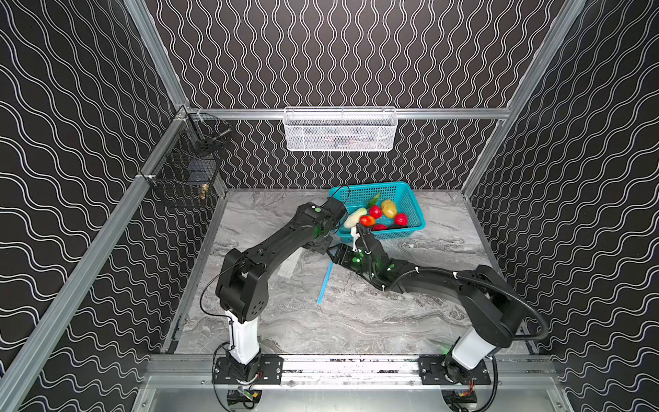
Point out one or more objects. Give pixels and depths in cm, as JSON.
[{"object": "dark red apple toy", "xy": [376, 212], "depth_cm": 107.9}, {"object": "yellow potato toy", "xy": [388, 208], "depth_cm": 110.3}, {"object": "green leafy vegetable toy", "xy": [372, 202], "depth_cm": 111.6}]
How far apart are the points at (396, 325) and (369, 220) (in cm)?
40.6
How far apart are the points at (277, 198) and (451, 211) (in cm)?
79.7
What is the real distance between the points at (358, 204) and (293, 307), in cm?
51.9
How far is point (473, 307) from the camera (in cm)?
46.6
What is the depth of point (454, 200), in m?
1.19
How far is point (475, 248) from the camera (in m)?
1.03
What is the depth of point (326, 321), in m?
0.85
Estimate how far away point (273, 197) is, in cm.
120.8
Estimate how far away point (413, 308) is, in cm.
88.3
